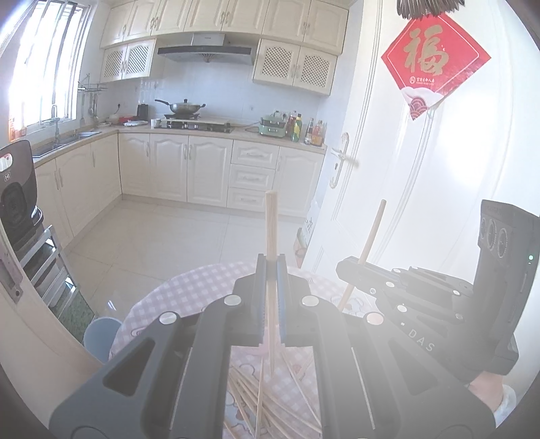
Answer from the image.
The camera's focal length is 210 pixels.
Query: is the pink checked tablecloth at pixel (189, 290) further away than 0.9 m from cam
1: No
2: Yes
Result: 1
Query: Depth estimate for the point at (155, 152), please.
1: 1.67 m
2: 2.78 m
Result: 1
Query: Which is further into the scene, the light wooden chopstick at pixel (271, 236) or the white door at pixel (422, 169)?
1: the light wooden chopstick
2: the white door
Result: 2
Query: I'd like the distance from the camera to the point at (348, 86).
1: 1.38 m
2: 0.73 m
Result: 1
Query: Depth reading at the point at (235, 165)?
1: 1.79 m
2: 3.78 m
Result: 1
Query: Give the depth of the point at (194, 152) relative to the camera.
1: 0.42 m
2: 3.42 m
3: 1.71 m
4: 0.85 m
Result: 3
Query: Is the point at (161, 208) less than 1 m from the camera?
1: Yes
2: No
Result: 2
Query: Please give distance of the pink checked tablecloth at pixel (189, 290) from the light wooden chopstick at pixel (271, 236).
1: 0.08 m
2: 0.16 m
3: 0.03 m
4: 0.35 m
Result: 4
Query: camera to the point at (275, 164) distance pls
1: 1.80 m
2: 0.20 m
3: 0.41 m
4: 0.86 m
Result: 1
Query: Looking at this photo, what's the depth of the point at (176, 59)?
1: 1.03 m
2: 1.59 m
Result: 2
